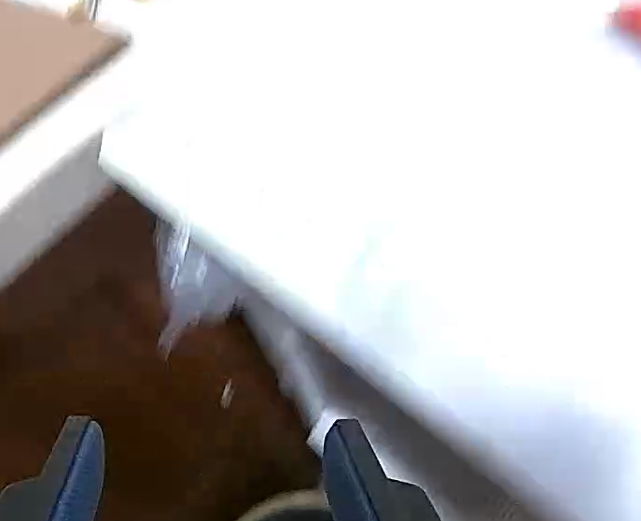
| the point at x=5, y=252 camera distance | 0.265 meters. |
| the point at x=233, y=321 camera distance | 0.458 meters. |
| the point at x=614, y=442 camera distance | 0.137 meters. |
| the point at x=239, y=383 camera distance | 0.517 meters. |
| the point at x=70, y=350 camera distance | 0.351 meters. |
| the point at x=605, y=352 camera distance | 0.154 meters. |
